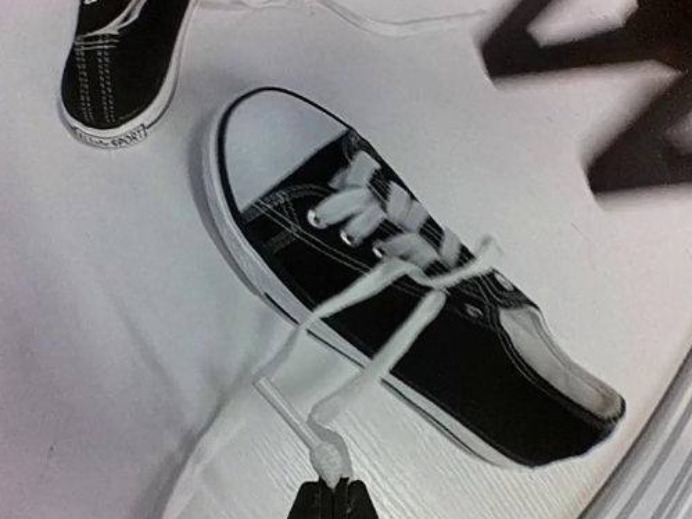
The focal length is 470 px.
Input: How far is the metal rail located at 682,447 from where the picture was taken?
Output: About 0.266 meters.
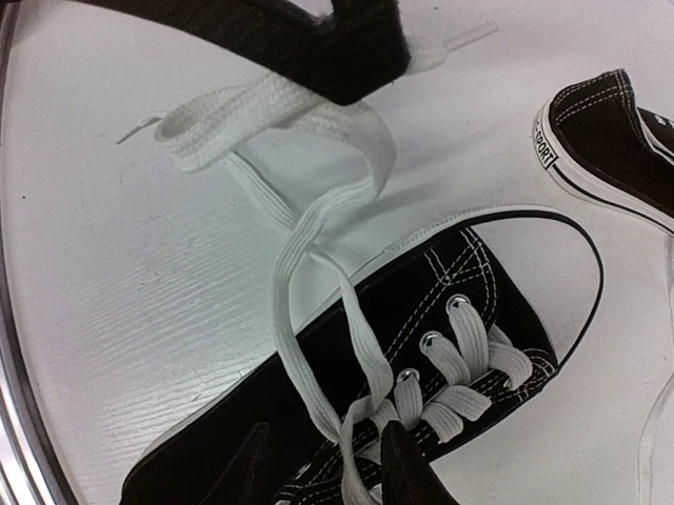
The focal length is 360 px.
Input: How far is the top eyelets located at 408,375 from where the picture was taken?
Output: About 0.121 meters.
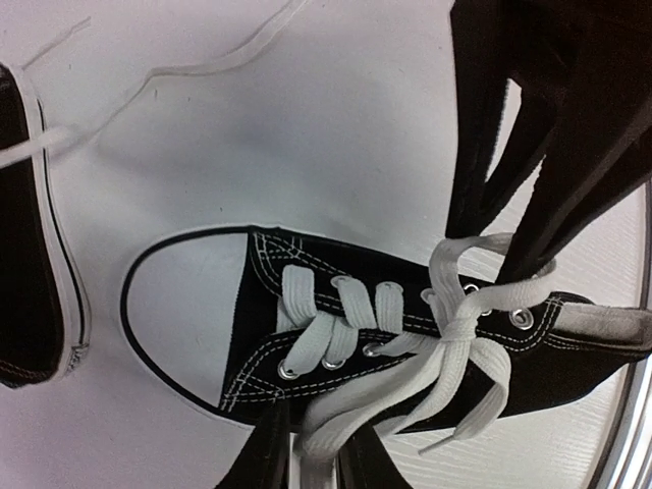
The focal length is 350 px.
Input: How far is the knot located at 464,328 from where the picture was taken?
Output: About 0.098 meters.
